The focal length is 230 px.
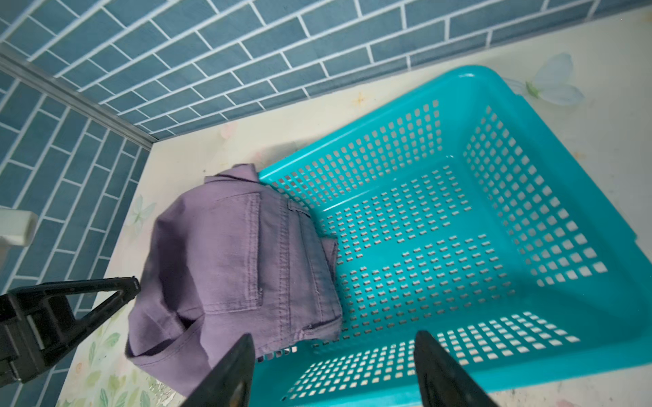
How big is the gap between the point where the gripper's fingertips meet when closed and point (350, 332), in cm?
22.6

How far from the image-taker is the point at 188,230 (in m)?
0.295

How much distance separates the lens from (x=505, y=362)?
0.160 metres

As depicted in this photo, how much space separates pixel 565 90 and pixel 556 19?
0.113 metres

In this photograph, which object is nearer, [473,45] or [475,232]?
[475,232]

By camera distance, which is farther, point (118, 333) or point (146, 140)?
point (146, 140)

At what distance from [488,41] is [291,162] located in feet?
1.193

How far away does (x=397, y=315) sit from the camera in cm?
28.2

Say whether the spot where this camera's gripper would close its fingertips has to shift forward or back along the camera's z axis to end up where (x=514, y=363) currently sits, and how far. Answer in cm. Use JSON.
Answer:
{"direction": "forward", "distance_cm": 6.0}

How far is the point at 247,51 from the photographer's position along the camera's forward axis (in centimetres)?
42.8

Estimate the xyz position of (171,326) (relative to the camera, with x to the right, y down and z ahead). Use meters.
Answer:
(-0.197, 0.140, 0.290)

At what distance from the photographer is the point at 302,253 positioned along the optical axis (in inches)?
11.21

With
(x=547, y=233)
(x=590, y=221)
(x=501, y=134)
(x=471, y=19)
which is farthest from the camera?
(x=471, y=19)

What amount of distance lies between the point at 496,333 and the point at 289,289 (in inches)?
7.81

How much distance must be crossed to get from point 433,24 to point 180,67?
48.4 centimetres

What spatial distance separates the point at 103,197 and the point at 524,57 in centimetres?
94.3

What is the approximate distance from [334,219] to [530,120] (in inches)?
9.74

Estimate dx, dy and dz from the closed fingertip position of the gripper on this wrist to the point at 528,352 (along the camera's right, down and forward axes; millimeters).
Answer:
(141, 44, 66)

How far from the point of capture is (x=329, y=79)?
470 millimetres

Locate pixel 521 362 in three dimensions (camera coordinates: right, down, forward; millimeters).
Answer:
(130, 96, 153)

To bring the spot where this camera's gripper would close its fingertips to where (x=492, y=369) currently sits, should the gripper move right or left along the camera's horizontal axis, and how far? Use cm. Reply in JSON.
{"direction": "right", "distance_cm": 11.4}

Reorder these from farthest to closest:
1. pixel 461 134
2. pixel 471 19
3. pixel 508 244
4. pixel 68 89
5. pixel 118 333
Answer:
pixel 68 89 → pixel 118 333 → pixel 471 19 → pixel 461 134 → pixel 508 244

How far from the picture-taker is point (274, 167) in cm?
29.9

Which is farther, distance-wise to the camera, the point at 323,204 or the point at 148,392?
the point at 148,392

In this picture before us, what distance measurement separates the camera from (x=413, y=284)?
0.942ft

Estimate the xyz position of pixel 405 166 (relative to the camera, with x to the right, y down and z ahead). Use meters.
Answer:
(0.111, -0.057, 0.326)

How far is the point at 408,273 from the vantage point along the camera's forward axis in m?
0.291
